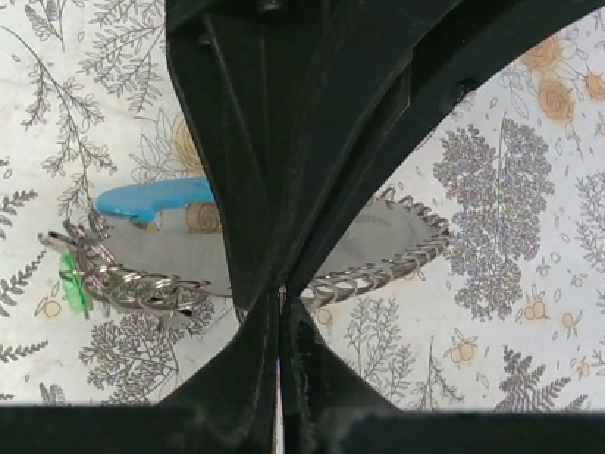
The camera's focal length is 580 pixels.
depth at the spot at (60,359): 26.5 cm.
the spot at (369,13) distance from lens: 9.5 cm.
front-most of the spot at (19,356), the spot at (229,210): The spot at (229,210).
